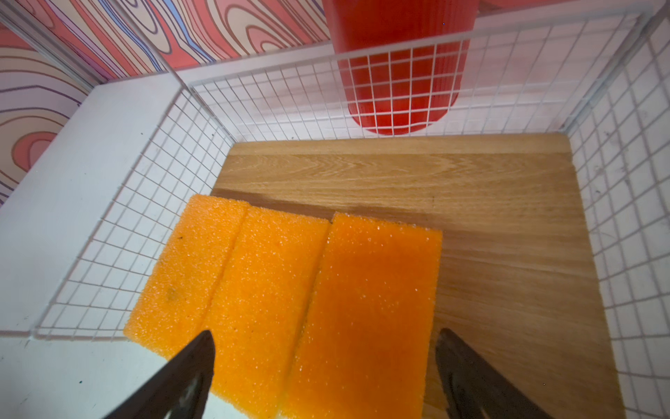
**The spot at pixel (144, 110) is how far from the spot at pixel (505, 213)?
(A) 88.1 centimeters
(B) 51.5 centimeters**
(B)

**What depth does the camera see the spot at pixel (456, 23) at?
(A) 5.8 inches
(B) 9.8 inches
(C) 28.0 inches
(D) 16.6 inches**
(A)

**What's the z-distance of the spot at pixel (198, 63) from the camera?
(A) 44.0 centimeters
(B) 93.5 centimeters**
(A)

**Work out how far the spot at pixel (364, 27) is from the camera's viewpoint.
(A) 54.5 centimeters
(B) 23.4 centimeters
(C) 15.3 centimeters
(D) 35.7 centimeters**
(C)

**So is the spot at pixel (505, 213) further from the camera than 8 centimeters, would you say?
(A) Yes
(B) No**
(A)

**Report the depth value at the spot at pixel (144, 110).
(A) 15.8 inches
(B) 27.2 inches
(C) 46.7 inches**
(A)

